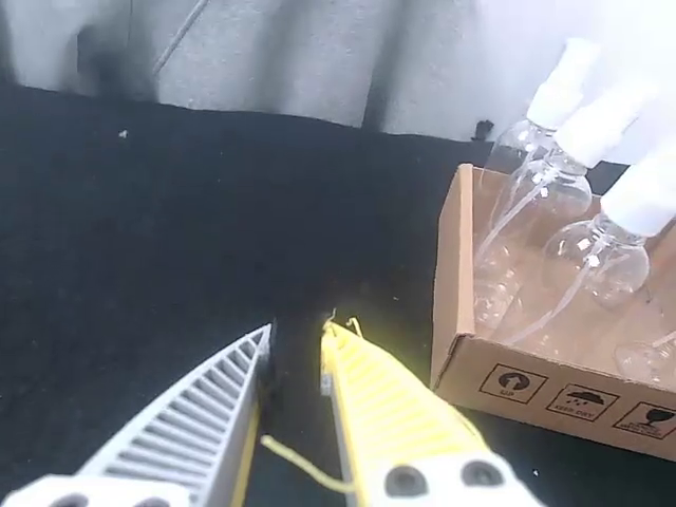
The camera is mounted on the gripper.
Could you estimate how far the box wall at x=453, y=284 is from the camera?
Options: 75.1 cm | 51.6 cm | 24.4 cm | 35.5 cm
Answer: 24.4 cm
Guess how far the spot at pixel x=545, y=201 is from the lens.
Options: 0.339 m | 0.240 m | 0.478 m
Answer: 0.240 m
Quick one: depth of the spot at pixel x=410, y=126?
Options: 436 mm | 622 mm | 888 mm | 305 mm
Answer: 622 mm
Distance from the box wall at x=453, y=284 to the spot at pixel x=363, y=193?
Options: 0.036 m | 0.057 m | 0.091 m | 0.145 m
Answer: 0.145 m
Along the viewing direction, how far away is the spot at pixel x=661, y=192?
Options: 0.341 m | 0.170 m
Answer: 0.170 m
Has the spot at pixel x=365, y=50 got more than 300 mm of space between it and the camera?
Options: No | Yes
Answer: Yes
